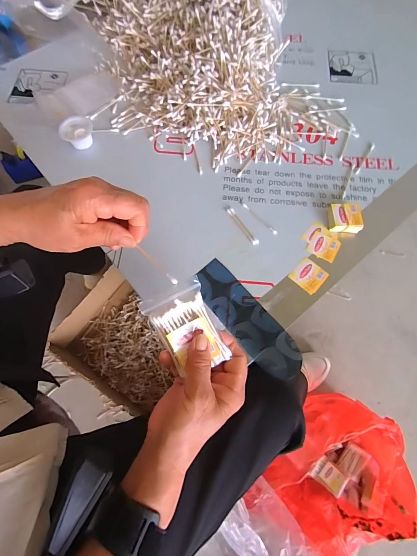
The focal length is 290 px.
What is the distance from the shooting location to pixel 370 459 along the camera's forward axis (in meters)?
0.661

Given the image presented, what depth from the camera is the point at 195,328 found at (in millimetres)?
283

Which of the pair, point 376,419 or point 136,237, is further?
point 376,419

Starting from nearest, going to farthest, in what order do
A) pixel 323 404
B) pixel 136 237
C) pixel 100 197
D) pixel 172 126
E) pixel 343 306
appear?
1. pixel 100 197
2. pixel 136 237
3. pixel 172 126
4. pixel 323 404
5. pixel 343 306

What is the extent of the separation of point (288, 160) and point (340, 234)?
0.157m

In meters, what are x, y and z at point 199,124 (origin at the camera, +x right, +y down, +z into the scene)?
(-0.016, -0.260, 0.483)

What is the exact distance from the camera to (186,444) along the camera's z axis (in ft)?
0.798

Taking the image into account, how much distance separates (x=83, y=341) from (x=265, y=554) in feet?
2.050

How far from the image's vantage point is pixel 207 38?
1.550ft

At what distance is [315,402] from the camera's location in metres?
0.704

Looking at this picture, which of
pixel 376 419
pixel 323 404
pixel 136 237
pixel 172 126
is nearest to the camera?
pixel 136 237

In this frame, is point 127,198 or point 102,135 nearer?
point 127,198

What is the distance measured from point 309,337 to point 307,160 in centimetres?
54.2

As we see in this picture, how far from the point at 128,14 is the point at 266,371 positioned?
69.6 cm

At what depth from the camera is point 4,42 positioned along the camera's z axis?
59.6 cm

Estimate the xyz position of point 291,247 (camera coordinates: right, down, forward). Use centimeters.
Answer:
(13.0, -4.8, 44.5)

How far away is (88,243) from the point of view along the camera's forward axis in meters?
0.259

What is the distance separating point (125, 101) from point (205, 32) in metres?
0.178

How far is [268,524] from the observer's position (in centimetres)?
57.2

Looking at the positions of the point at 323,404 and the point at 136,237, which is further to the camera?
the point at 323,404

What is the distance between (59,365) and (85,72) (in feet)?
1.986

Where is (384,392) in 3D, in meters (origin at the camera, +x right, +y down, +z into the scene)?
(0.483, 0.315, 0.786)

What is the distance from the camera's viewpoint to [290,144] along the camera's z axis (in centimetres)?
50.6
